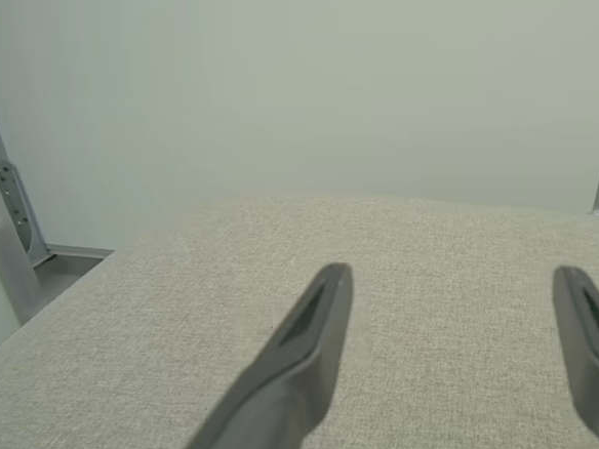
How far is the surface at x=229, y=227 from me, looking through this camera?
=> 446 mm
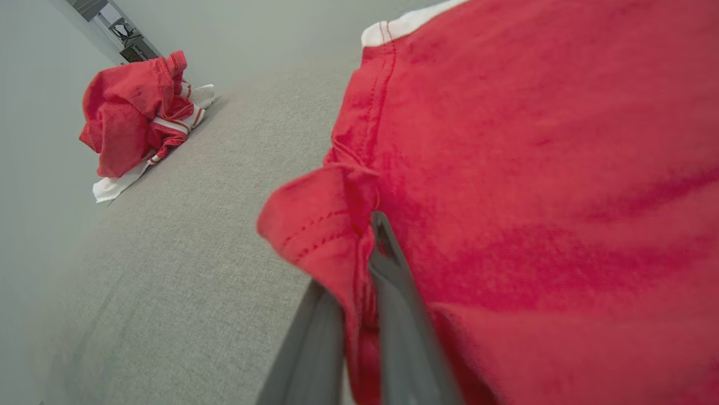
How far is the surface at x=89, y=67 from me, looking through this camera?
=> 691 mm
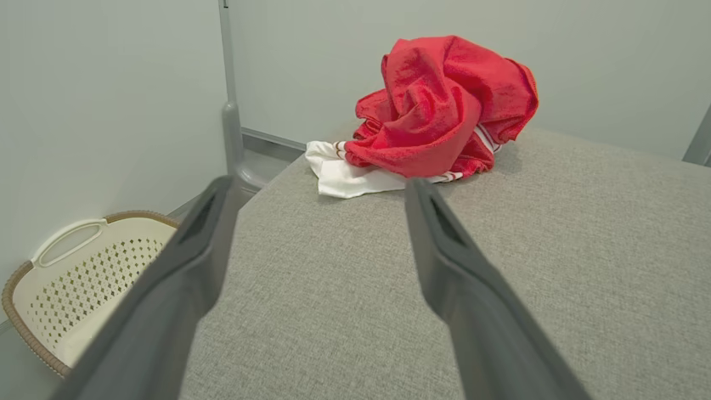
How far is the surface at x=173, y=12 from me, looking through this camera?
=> 609 mm
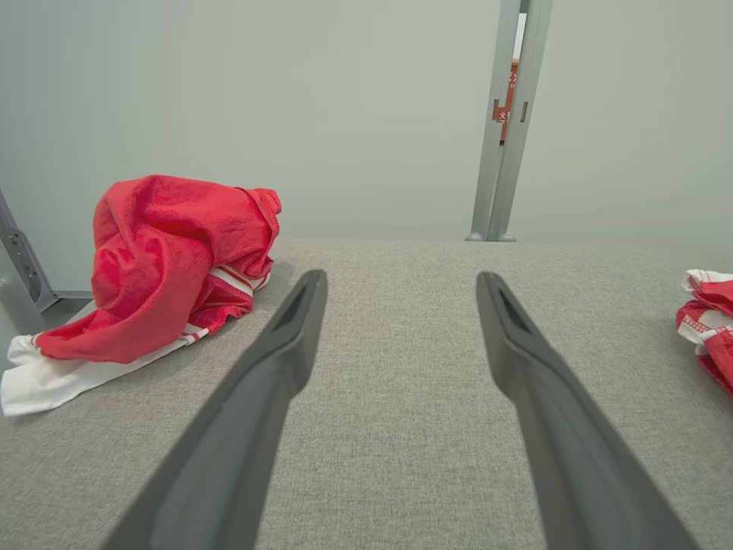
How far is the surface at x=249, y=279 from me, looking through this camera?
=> 328 mm
